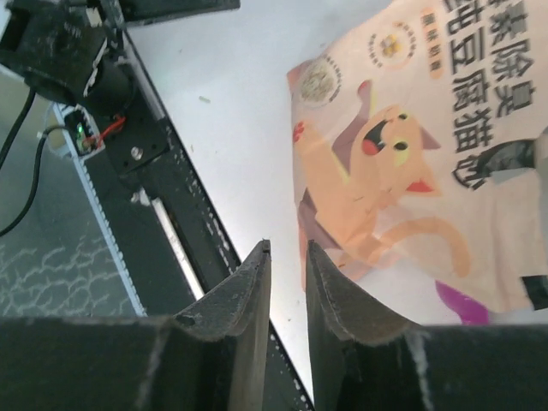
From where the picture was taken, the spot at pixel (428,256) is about 25.7cm away.
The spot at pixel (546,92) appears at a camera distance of 21.1cm.
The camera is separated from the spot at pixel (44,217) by 46.9cm.
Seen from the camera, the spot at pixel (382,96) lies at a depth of 30.8cm.
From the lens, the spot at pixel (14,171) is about 48.9cm away.
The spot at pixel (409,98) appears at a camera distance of 28.9cm.
